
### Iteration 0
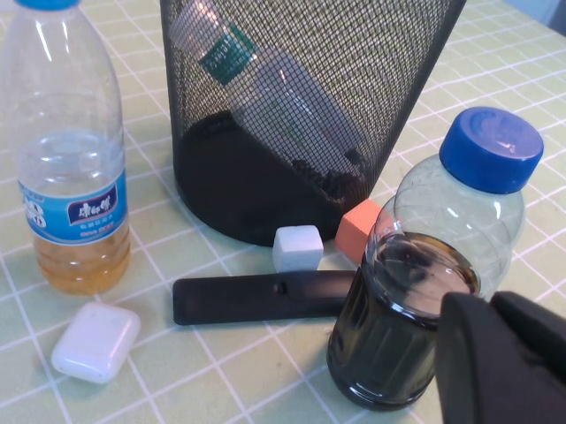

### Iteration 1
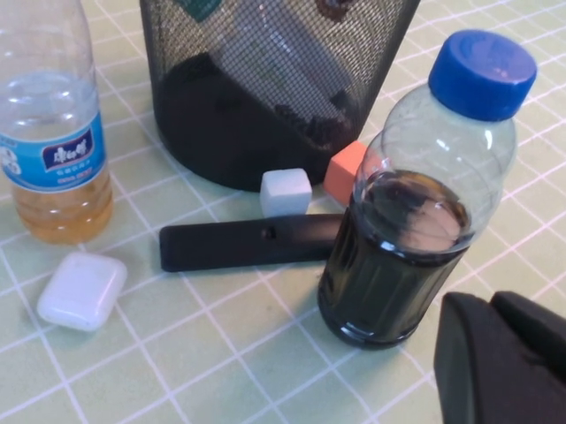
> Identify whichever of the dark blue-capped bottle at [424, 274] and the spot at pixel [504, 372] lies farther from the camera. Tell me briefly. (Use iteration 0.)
Looks like the dark blue-capped bottle at [424, 274].
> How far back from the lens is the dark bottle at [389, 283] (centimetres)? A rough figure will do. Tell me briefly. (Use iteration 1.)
Somewhere near 29 centimetres.
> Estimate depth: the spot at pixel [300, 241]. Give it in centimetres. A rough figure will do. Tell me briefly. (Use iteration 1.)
Around 38 centimetres.
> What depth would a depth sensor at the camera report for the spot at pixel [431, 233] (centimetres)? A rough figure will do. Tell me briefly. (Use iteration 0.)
25 centimetres from the camera.
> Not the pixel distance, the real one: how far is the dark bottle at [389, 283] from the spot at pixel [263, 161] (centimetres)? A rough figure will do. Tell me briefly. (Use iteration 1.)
16 centimetres
